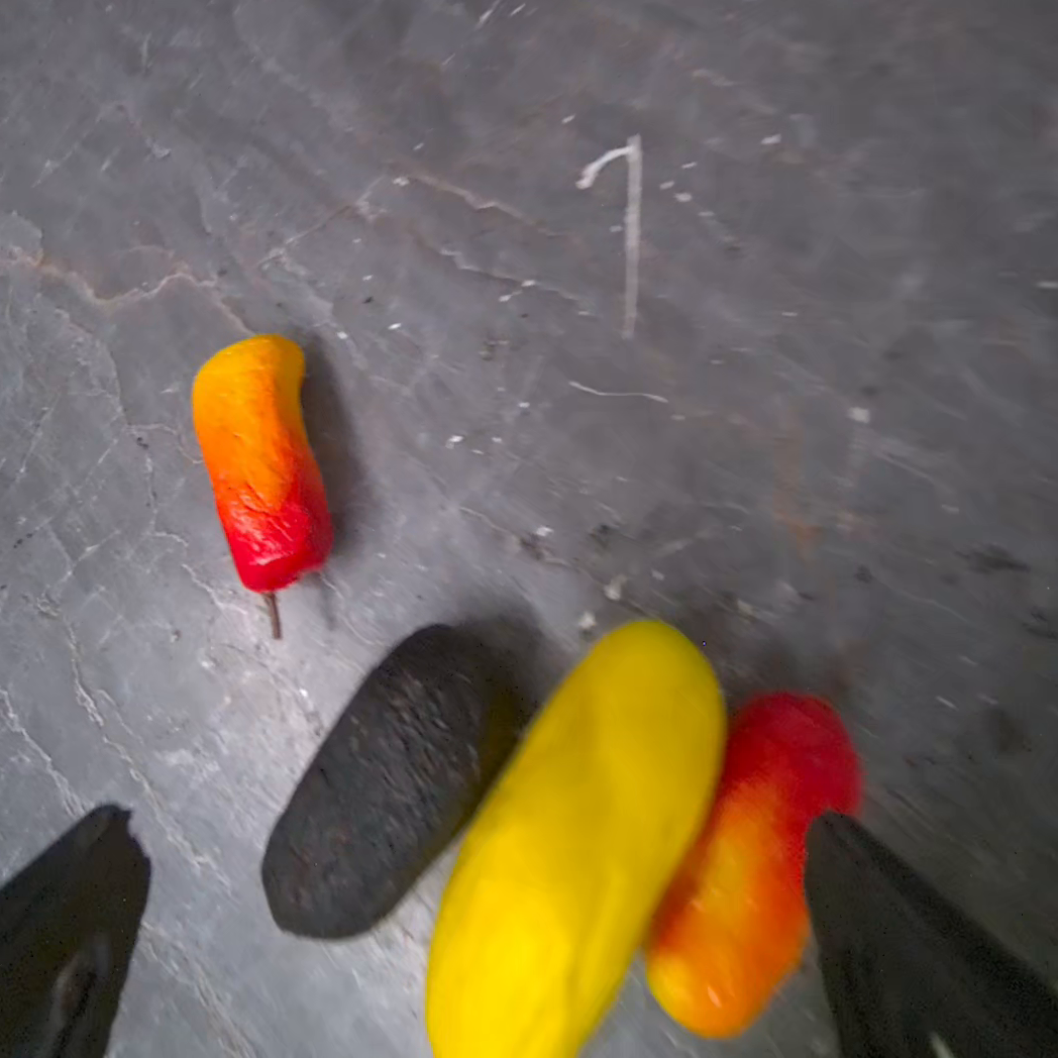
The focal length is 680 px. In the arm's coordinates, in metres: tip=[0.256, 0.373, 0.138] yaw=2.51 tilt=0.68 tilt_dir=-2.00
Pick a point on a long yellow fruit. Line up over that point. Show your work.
Long yellow fruit: at (591, 816)
Going straight down, the gripper lands at: (527, 719)
Error right in the picture ≈ 0.017 m
Error up in the picture ≈ -0.018 m
Picture right, in the arm's axes = (cos(yaw), sin(yaw)) = (cos(2.51), sin(2.51)) = (-0.807, 0.590)
Picture up, in the arm's axes = (-sin(yaw), cos(yaw)) = (-0.590, -0.807)
Move = error right × picture right + error up × picture up = 0.017 × (-0.807, 0.590) + (-0.018) × (-0.590, -0.807) = (-0.003, 0.025) m
Target = tip + move = (0.256, 0.373) + (-0.003, 0.025) = (0.253, 0.398) m
Distance to move = √((-0.003)² + 0.025²) = 0.025 m
Lined up before the move (within 0.02 m)? 0.025 ≥ 0.02, so no
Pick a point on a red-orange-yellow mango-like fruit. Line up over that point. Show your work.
Red-orange-yellow mango-like fruit: at (268, 488)
Going straight down, the gripper lands at: (527, 719)
Error right in the picture ≈ -0.079 m
Error up in the picture ≈ 0.062 m
Picture right, in the arm's axes = (cos(yaw), sin(yaw)) = (cos(2.51), sin(2.51)) = (-0.807, 0.590)
Picture up, in the arm's axes = (-sin(yaw), cos(yaw)) = (-0.590, -0.807)
Move = error right × picture right + error up × picture up = -0.079 × (-0.807, 0.590) + 0.062 × (-0.590, -0.807) = (0.027, -0.097) m
Target = tip + move = (0.256, 0.373) + (0.027, -0.097) = (0.283, 0.276) m
Distance to move = √(0.027² + (-0.097)²) = 0.101 m
Lined up before the move (within 0.02 m)? 0.101 ≥ 0.02, so no
